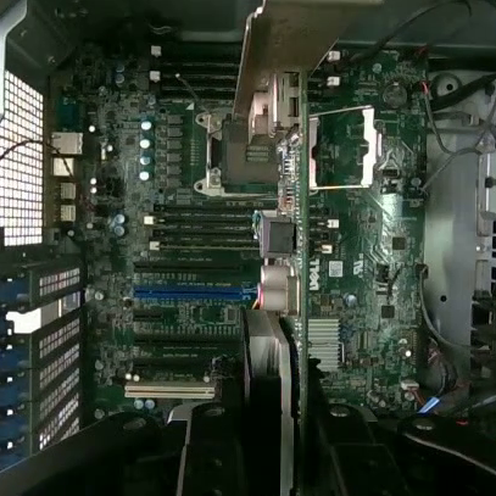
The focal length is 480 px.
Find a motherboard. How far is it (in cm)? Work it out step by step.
Pixel: (166, 194)
Edges: (67, 233), (422, 226)
Size in pixels = sqrt((422 - 67)**2 + (233 - 226)**2) = 355 px
Actual size ~ 29.5 cm
Depth = focal length * actual size / size in pixels = 480 * 29.5 / 355 = 39.9 cm
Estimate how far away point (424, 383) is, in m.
0.409
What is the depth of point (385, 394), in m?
0.408
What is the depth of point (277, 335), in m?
0.130
